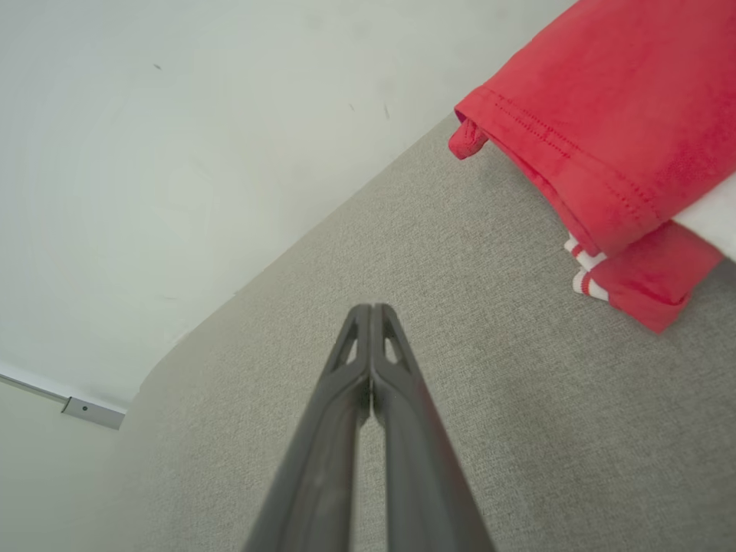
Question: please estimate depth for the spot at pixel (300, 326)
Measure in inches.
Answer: 12.5

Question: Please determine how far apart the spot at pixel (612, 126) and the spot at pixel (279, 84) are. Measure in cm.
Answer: 46.1

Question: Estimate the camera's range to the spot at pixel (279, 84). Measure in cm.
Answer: 49.5

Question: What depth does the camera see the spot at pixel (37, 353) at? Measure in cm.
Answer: 89.5

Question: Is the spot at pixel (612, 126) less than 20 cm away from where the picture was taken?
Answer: Yes.

